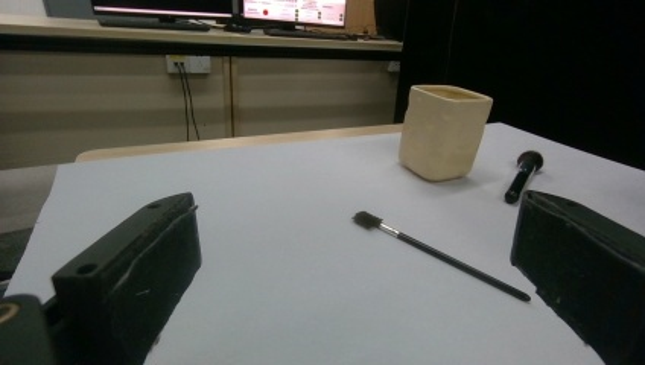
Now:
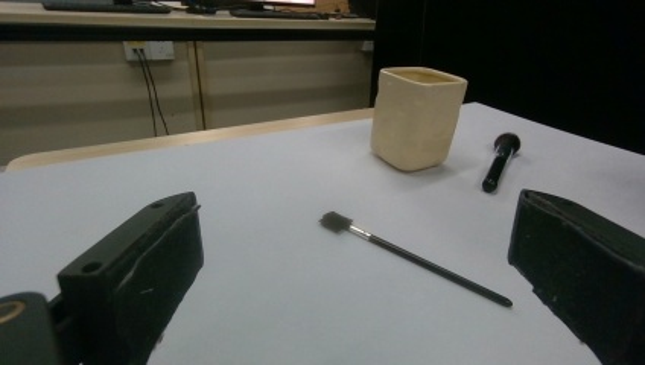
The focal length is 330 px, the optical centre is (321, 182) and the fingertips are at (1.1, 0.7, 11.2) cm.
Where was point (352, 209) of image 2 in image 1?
[381, 210]
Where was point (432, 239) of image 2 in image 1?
[456, 240]
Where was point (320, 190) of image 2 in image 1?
[349, 194]
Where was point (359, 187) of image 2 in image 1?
[388, 192]
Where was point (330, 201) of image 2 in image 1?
[361, 203]
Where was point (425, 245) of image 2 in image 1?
[450, 244]
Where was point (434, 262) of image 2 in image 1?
[458, 259]
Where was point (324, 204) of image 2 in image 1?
[355, 205]
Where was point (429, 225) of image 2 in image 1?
[454, 228]
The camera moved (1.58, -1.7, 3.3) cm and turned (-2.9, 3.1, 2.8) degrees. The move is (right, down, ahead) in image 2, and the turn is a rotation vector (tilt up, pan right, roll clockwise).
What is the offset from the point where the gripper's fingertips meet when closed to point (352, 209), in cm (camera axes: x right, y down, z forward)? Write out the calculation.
In image 1: (381, 210)
Lens distortion: small
Corrected for the turn = (381, 210) rotated by (2.9, -3.1, -2.8) degrees = (363, 191)
Shift in y = 191 − 209 = -18 px
Pixels from centre = 191 − 182 = 9 px
Depth = (focal length × move down − pixels from centre × move ahead) ÷ shift = (330 × (-1.7) − 9 × 3.3) ÷ (-18) = (-561 − 29.7) ÷ (-18) = -590.7 ÷ (-18) = 32.8 cm
Right of the camera = (x − centre x) × depth ÷ focal length = (352 − 321) × 32.8 ÷ 330 = 3.1 cm
Down from the camera = (y − centre y) × depth ÷ focal length = (209 − 182) × 32.8 ÷ 330 = 2.7 cm
From the fingertips = (right, down, depth) − fingertips = (3.1, 2.7, 32.8) − (1.1, 0.7, 11.2) = (2.0, 2.0, 21.6) cm
If I closed now, would that point be between the fingertips? no
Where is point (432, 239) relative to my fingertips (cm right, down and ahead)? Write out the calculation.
In image 1: (456, 240)
Lens distortion: small
Corrected for the turn = (456, 240) rotated by (2.9, -3.1, -2.8) degrees = (437, 216)
Shift in y = 216 − 239 = -23 px
Pixels from centre = 216 − 182 = 34 px
Depth = (focal length × move down − pixels from centre × move ahead) ÷ shift = (330 × (-1.7) − 34 × 3.3) ÷ (-23) = (-561 − 112.2) ÷ (-23) = -673.2 ÷ (-23) = 29.3 cm
Right of the camera = (x − centre x) × depth ÷ focal length = (432 − 321) × 29.3 ÷ 330 = 9.9 cm
Down from the camera = (y − centre y) × depth ÷ focal length = (239 − 182) × 29.3 ÷ 330 = 5.1 cm
From the fingertips = (right, down, depth) − fingertips = (9.9, 5.1, 29.3) − (1.1, 0.7, 11.2) = (8.8, 4.4, 18.1) cm
If I closed now, would that point be between the fingertips? no
